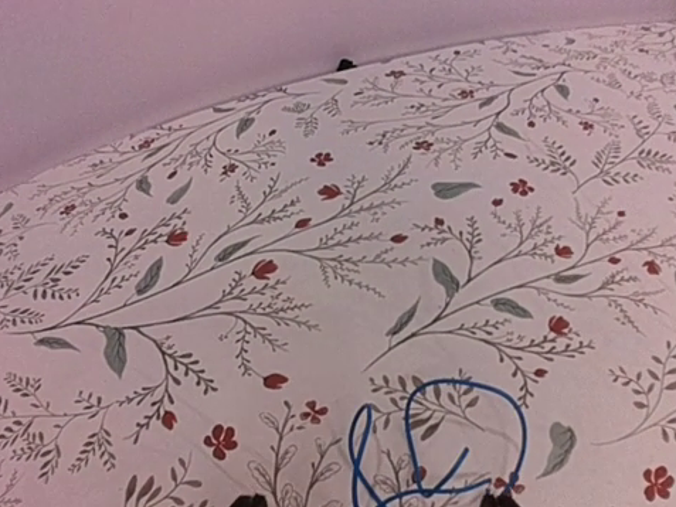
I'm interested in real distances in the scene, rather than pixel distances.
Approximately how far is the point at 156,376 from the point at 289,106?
0.264 meters

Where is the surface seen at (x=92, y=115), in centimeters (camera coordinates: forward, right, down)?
(42.6, -24.4, -13.7)

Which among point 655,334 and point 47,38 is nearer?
point 655,334

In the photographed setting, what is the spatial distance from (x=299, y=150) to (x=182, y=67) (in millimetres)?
174

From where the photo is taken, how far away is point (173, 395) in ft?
0.746

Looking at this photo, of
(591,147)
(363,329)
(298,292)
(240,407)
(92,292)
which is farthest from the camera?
(591,147)

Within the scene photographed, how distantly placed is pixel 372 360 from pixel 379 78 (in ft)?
0.965

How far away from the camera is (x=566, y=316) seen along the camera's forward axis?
0.227 m

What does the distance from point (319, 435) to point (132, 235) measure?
0.201 meters

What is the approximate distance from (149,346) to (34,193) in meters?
0.248

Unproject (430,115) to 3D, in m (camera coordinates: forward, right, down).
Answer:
(0.373, 0.073, -0.111)

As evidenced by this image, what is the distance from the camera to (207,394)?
8.89 inches

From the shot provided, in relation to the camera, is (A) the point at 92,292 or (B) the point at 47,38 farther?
(B) the point at 47,38

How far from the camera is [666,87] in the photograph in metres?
0.383

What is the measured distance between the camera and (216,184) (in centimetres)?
34.5

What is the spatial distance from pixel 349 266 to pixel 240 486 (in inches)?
5.22

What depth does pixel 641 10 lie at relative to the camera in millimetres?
528

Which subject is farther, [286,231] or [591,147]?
[591,147]

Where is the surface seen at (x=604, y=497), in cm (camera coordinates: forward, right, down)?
(16.1, 11.0, 10.1)

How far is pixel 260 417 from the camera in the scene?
0.703 feet

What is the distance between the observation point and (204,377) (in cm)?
23.3

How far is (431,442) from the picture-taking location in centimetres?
19.4

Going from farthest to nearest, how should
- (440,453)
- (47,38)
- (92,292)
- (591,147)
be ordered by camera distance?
(47,38)
(591,147)
(92,292)
(440,453)
